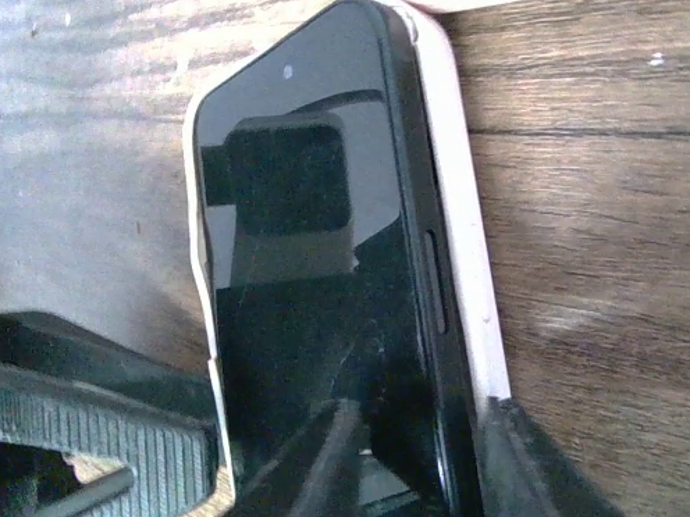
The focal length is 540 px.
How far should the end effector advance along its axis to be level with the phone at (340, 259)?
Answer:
19 mm.
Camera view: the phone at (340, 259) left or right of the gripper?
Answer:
Left.
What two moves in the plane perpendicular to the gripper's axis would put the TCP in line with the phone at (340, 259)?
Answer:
16 mm left / 25 mm up.
